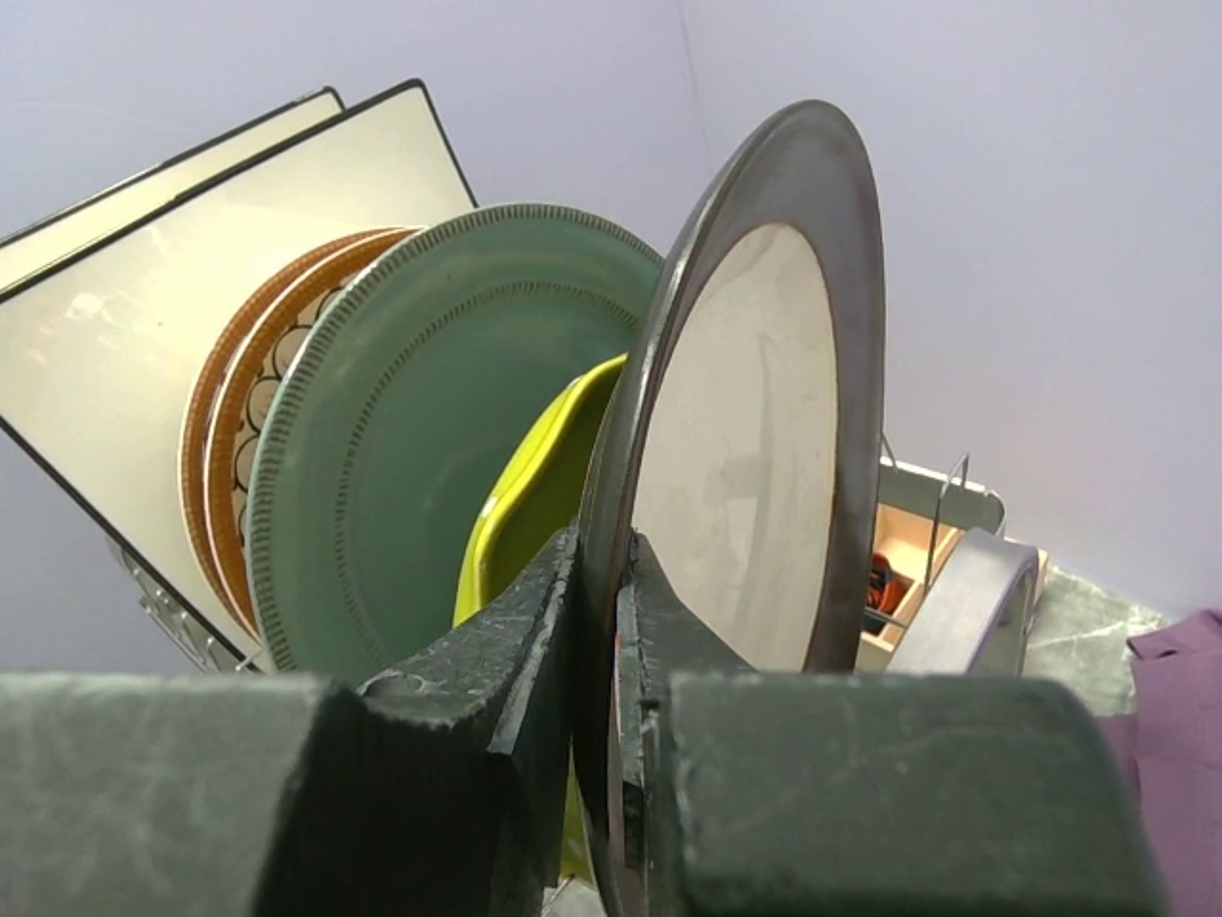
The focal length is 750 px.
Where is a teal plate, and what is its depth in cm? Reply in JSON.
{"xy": [430, 367], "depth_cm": 25.0}
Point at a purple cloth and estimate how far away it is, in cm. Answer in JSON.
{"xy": [1169, 746], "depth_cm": 52.1}
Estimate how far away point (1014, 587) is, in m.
0.23
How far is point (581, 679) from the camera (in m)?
0.11
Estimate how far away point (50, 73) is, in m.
0.43
